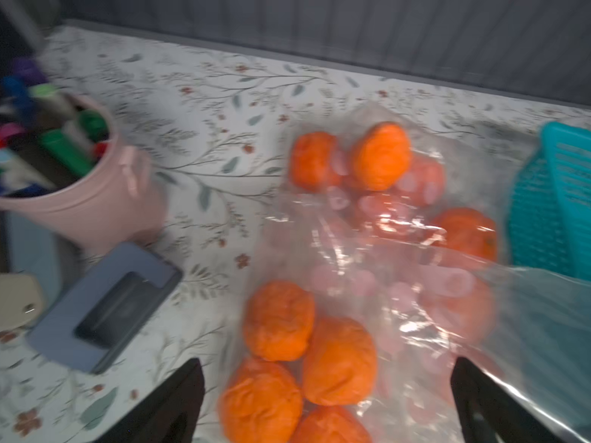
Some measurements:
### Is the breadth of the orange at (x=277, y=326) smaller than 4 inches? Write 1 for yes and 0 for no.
1

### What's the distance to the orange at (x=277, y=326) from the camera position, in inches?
8.3

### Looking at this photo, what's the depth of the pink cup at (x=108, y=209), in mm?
213

